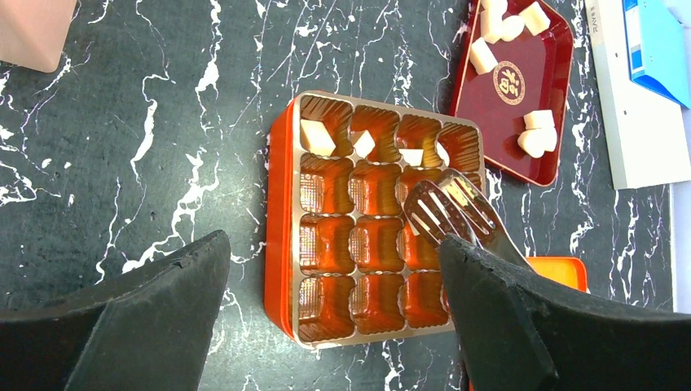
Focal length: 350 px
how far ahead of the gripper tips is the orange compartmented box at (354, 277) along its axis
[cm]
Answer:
Approximately 3.5 centimeters.
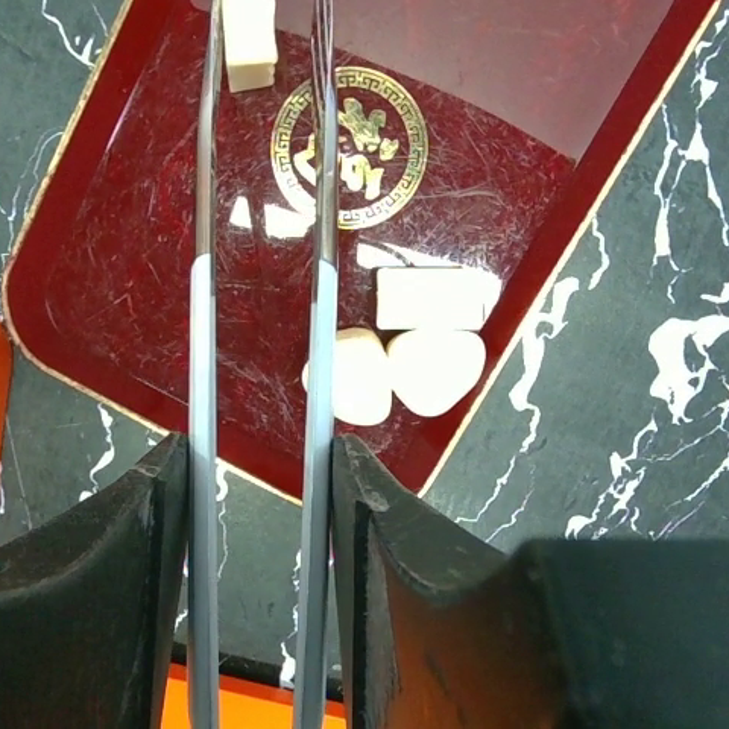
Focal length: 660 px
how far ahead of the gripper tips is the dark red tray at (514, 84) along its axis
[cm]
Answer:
Approximately 13.9 centimeters.
